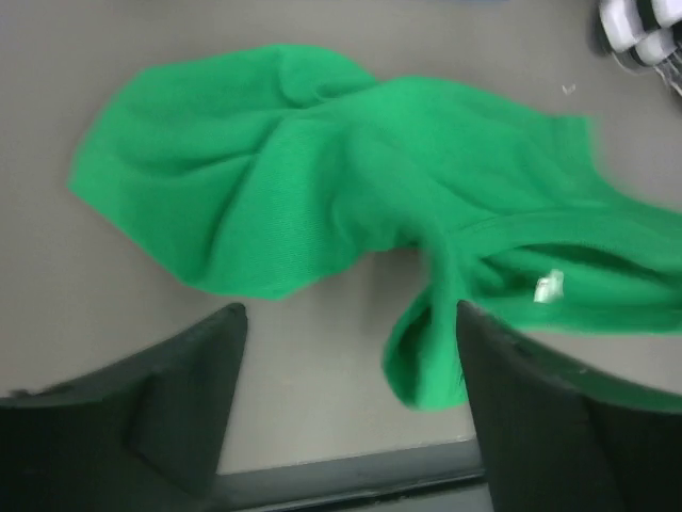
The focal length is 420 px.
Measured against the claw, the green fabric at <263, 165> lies left.
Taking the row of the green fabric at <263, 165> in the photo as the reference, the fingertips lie below it.
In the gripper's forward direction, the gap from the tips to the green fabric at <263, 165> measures 131mm.
